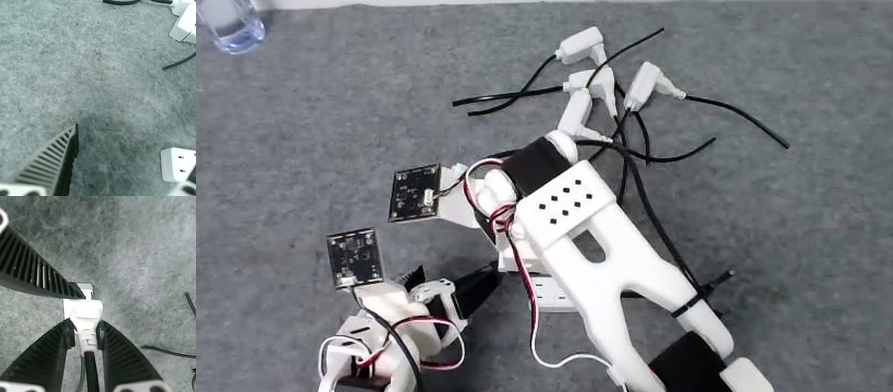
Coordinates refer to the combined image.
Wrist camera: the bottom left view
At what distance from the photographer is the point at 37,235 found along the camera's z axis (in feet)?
0.594

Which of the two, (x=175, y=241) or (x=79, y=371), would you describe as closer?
(x=175, y=241)

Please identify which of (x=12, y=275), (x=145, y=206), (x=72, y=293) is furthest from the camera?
(x=145, y=206)

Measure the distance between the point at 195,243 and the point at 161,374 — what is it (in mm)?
175

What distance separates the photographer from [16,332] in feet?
0.730

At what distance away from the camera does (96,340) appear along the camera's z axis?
121mm

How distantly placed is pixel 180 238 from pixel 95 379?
0.158 meters

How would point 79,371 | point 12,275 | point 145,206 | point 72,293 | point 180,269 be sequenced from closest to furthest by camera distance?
1. point 12,275
2. point 72,293
3. point 145,206
4. point 180,269
5. point 79,371

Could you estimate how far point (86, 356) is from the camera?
113 mm

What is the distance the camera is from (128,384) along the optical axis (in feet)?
0.251

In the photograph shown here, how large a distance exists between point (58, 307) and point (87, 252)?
6.9cm

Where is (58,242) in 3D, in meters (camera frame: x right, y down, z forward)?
(-0.038, -0.049, 0.184)

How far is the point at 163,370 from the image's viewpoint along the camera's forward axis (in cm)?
26.0

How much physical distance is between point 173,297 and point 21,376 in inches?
7.18

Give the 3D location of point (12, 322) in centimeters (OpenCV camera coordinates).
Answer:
(-9.7, 3.2, 21.7)

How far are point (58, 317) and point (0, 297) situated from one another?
64 millimetres

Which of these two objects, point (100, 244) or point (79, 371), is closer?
point (100, 244)

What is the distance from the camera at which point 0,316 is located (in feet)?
0.700

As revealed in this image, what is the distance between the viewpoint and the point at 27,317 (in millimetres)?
216

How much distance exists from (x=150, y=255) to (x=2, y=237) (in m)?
0.149

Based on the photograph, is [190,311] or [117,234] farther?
[190,311]

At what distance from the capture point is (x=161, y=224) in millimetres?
183

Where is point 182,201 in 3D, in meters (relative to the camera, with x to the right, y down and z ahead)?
(0.077, -0.084, 0.176)
